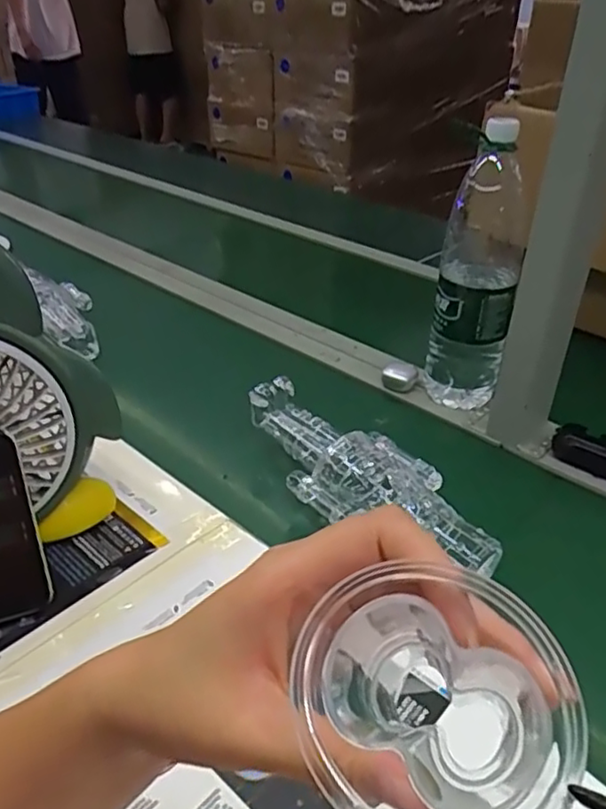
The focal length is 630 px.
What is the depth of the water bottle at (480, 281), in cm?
72.6
